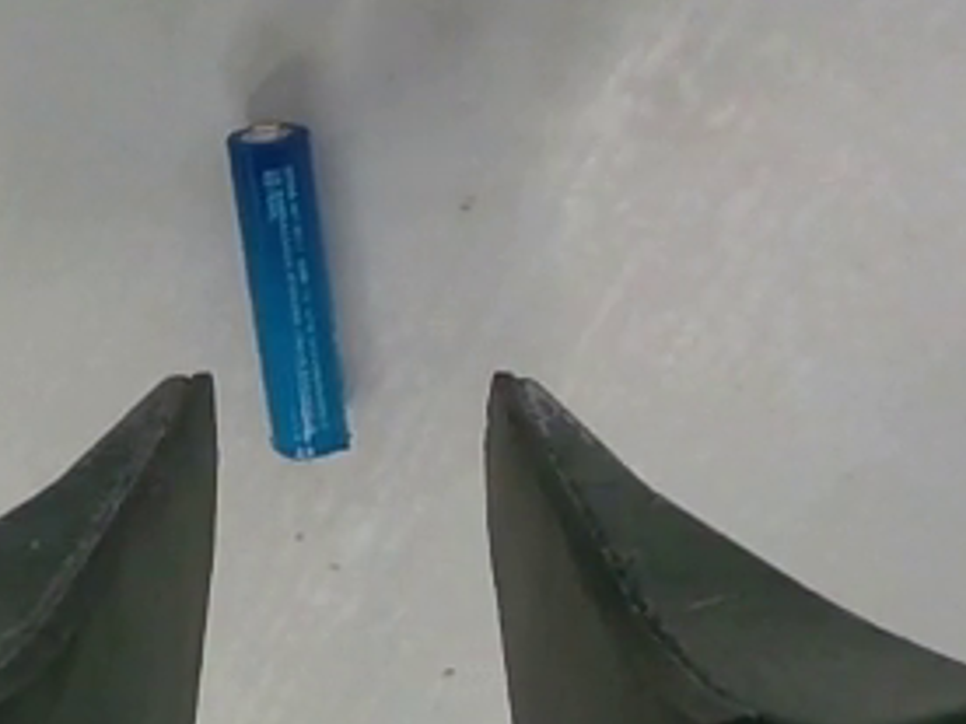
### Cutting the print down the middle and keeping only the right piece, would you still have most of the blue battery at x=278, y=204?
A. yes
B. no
B. no

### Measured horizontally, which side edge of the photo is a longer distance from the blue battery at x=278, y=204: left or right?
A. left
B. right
B. right

